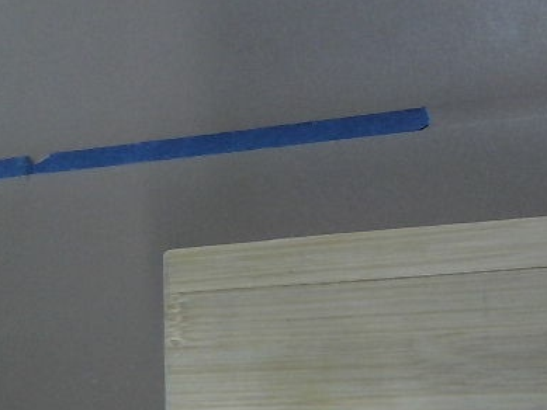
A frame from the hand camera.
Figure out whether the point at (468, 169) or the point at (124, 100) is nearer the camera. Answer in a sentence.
Pretty sure it's the point at (468, 169).
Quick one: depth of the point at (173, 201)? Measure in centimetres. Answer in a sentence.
It's about 30.8 cm away.
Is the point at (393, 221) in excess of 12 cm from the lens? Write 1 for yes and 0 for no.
1
